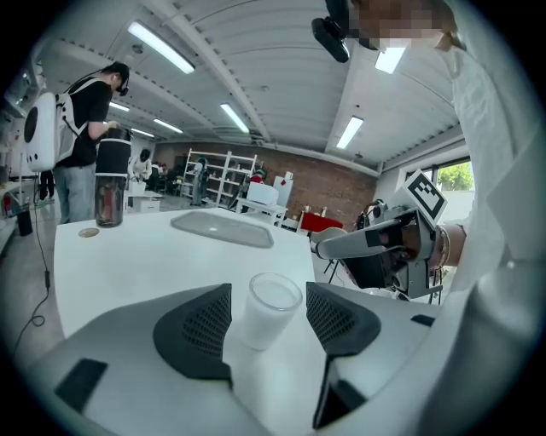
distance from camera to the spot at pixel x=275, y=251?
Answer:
about 41.4 cm
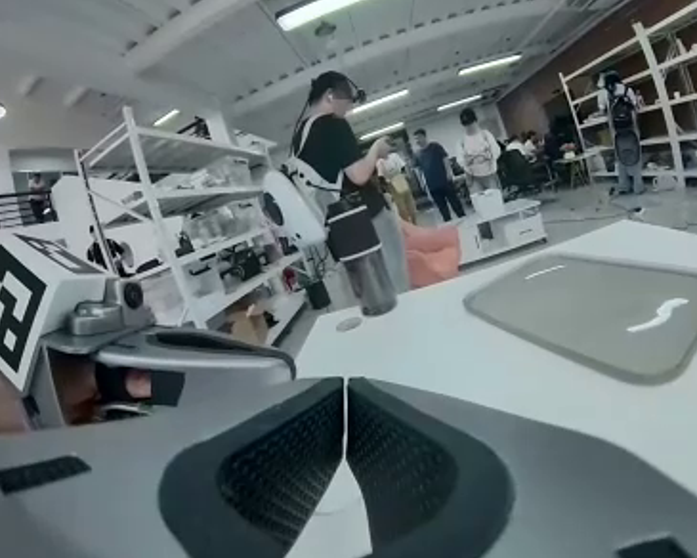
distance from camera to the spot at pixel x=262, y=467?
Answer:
about 7.6 cm
